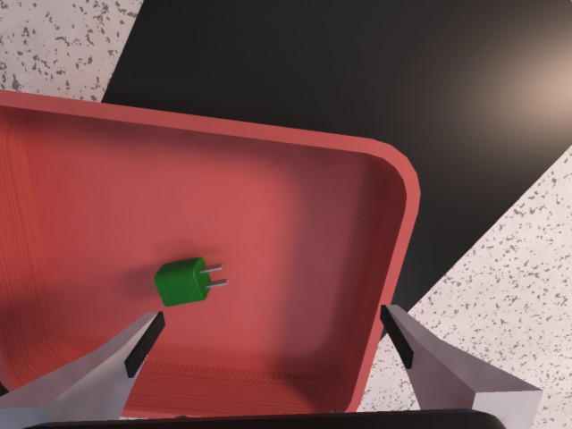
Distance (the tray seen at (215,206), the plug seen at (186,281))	0.055 m
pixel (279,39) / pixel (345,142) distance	0.080 m
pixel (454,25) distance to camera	0.154 m
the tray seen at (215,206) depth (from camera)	0.185 m
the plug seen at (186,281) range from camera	0.177 m
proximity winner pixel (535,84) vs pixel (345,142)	Pixel (345,142)
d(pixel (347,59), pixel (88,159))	0.179 m
